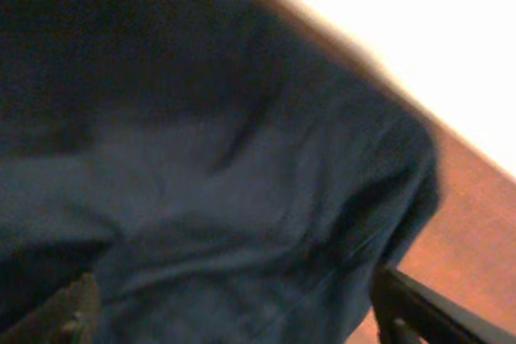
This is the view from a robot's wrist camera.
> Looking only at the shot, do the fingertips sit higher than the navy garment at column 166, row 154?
No
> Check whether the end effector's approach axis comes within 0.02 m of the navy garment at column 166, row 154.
No
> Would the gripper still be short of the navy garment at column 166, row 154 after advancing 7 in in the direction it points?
No
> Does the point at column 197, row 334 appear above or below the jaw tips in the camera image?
Below
